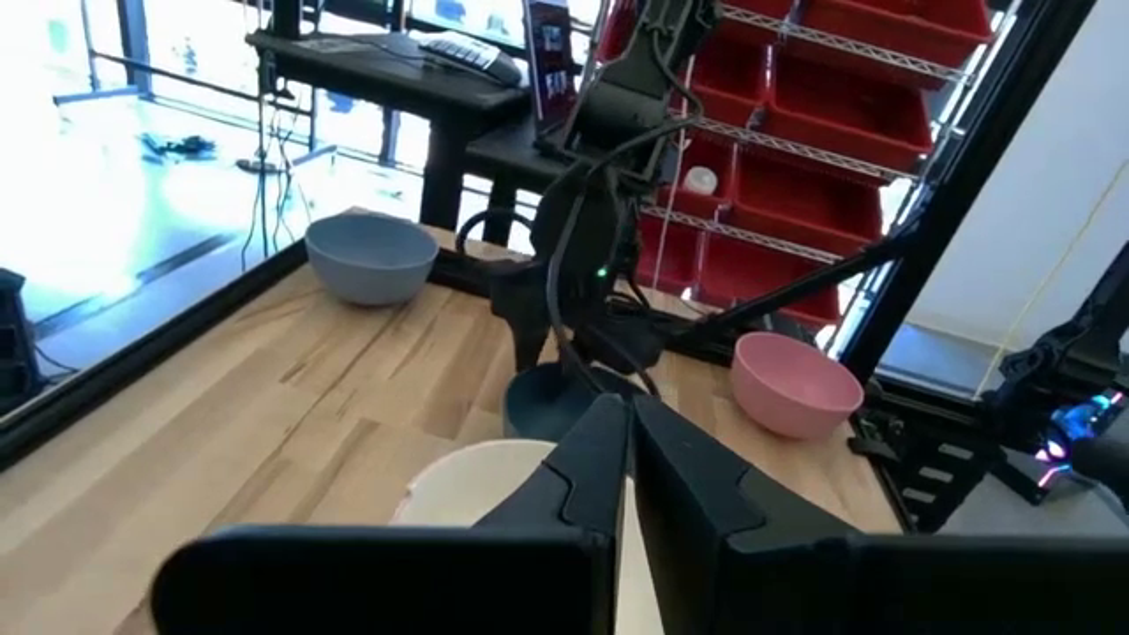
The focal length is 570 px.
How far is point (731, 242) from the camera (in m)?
2.27
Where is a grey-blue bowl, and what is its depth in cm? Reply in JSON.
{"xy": [371, 249], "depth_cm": 72.4}
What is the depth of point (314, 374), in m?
0.55
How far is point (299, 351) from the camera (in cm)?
57.4
